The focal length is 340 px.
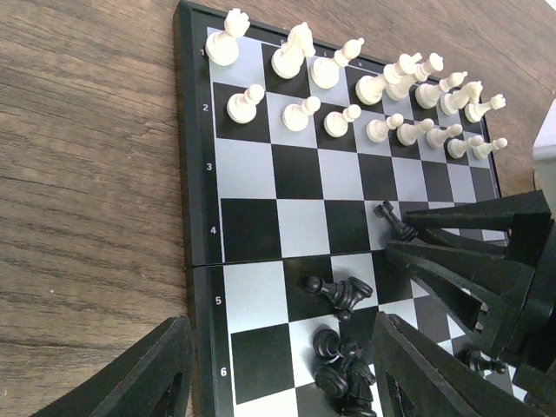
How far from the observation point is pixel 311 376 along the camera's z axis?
6.87 inches

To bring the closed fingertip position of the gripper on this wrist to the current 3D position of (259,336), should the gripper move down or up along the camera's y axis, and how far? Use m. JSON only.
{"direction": "down", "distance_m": 0.026}

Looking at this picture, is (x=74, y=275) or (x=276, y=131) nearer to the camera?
(x=74, y=275)

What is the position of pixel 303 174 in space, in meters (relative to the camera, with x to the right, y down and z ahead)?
(0.013, -0.022, 0.197)

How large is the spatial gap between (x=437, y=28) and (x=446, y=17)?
26 millimetres

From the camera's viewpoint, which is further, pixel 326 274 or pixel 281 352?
pixel 326 274

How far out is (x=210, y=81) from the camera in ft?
0.589

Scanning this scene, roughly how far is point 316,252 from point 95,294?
11.1cm

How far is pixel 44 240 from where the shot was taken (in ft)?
0.472

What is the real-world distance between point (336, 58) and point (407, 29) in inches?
6.23

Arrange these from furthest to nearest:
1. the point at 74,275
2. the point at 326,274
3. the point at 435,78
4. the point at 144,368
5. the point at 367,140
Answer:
the point at 435,78 > the point at 367,140 > the point at 326,274 > the point at 74,275 > the point at 144,368

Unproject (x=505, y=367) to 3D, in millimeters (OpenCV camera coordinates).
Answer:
(163, 114, 244)

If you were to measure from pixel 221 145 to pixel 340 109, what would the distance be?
9.0 centimetres

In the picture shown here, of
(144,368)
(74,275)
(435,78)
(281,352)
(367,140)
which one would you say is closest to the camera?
(144,368)

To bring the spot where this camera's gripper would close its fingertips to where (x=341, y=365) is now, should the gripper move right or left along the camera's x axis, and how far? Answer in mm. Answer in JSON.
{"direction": "right", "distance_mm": 30}

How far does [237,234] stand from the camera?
6.69 inches

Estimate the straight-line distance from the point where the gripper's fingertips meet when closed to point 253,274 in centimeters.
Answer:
7.6

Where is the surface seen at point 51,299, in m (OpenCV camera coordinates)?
(-0.096, 0.037, 0.141)

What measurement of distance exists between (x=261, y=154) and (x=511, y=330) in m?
0.149

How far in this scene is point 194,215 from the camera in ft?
0.533

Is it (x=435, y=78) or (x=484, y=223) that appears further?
(x=435, y=78)

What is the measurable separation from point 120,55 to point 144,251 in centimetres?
10.3

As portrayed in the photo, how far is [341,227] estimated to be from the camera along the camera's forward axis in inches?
8.00

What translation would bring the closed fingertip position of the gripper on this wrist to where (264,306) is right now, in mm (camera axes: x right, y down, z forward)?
(-9, 12, 75)

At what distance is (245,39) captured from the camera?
196mm

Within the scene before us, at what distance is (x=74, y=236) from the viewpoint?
149 millimetres

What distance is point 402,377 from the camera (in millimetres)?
73
